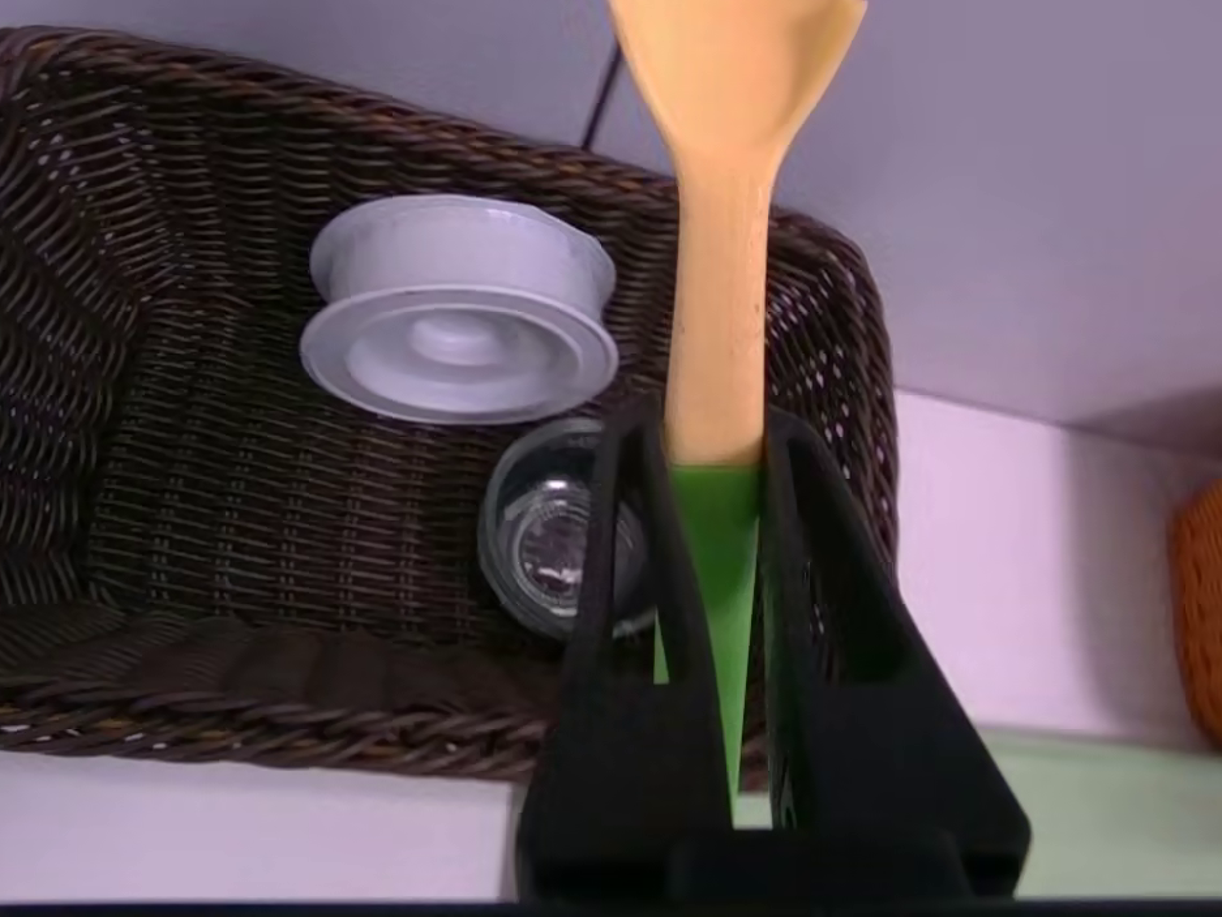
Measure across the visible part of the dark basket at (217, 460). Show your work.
True span ≈ 20.3 cm
Edges: (164, 757), (288, 73)
Span in pixels = √((288 - 164)² + (757 - 73)²) = 695 px
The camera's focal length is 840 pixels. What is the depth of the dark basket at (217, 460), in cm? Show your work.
Distance from the camera = focal length · true span / span in pixels = 840 · 20.3 / 695 = 24.5 cm
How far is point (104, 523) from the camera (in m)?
0.295
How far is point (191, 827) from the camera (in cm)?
28.0
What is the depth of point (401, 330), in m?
0.286
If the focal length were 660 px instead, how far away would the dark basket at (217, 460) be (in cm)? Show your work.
Distance from the camera = focal length · true span / span in pixels = 660 · 20.3 / 695 = 19.3 cm
